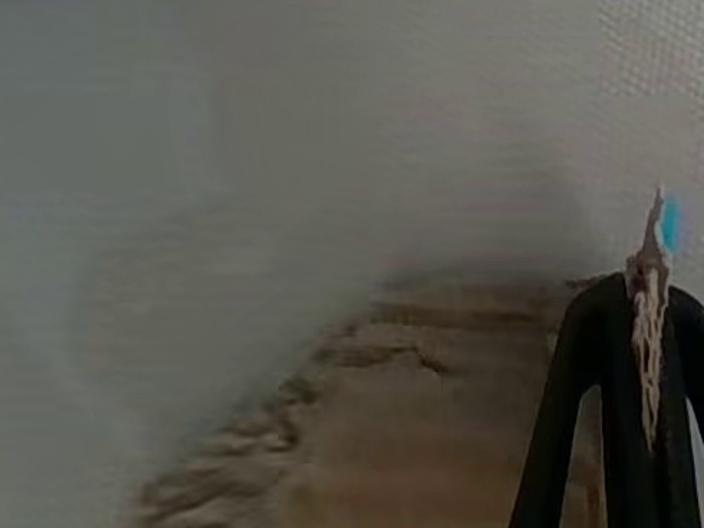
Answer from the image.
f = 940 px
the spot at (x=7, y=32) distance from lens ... 19.5 cm
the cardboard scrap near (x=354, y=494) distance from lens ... 14.9 cm
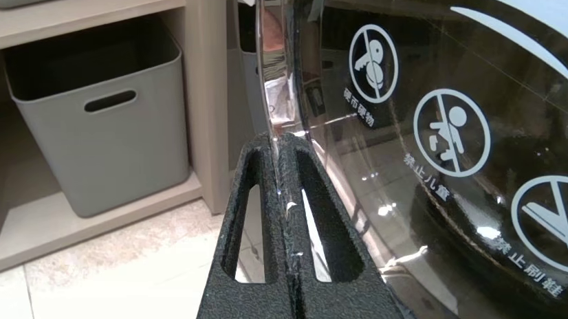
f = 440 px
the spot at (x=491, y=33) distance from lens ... 22.6 cm
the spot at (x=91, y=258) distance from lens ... 79.7 cm
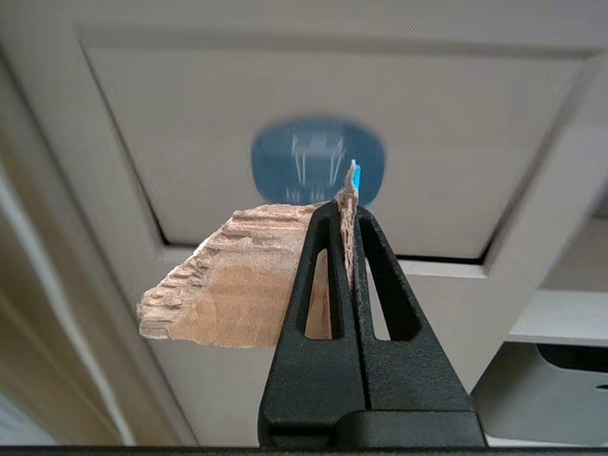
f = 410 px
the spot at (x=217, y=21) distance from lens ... 22.2 cm
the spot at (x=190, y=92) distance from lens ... 25.4 cm
